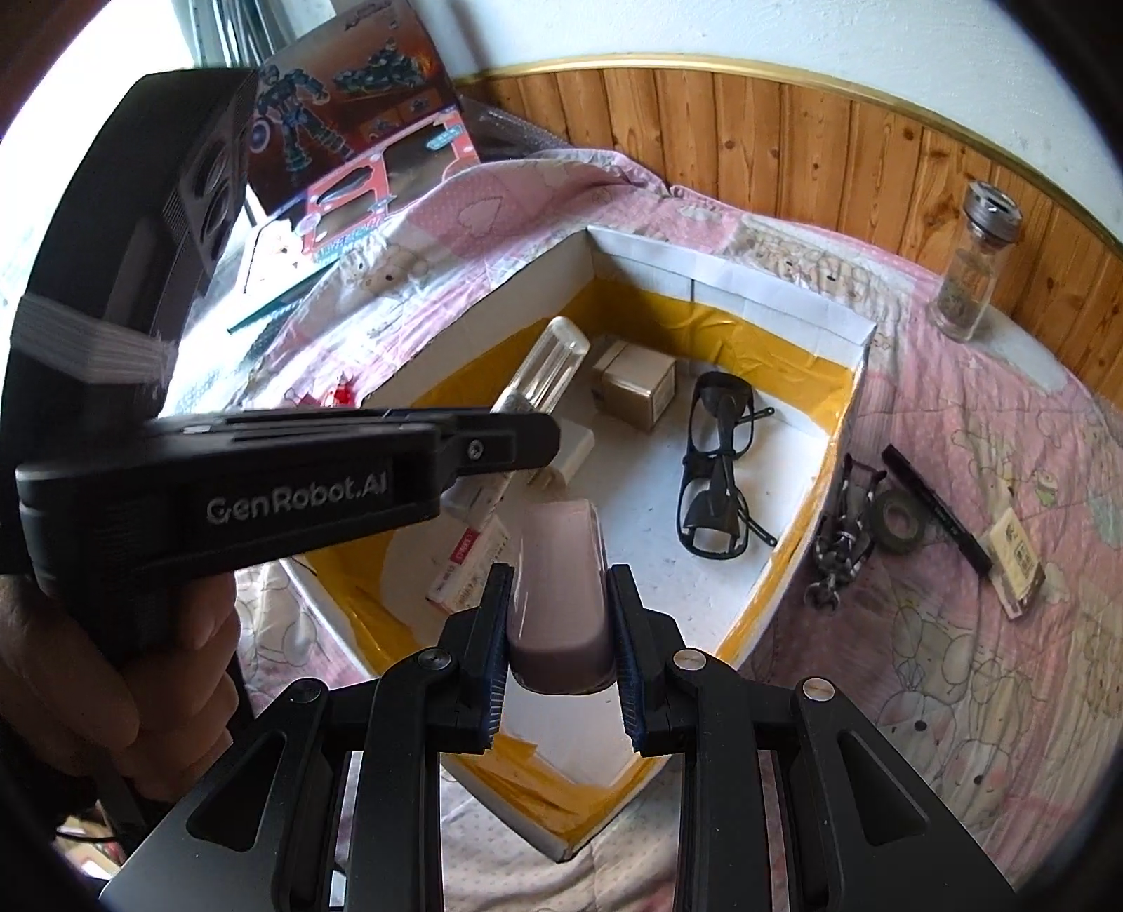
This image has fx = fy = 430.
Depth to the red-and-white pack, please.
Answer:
Depth: 26 cm.
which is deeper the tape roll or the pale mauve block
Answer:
the tape roll
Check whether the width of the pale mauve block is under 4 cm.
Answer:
Yep
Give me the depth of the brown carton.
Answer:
Roughly 30 cm from the viewpoint.
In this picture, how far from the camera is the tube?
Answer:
Close to 15 cm.
